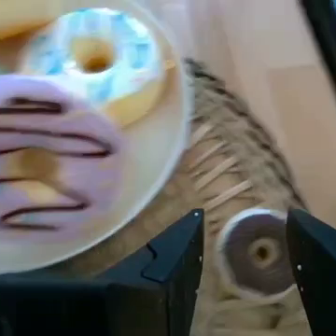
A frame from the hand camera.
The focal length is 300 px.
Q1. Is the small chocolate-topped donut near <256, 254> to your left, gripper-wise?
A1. No.

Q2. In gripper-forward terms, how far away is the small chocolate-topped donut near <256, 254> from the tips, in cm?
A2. The small chocolate-topped donut near <256, 254>: 3.9 cm.

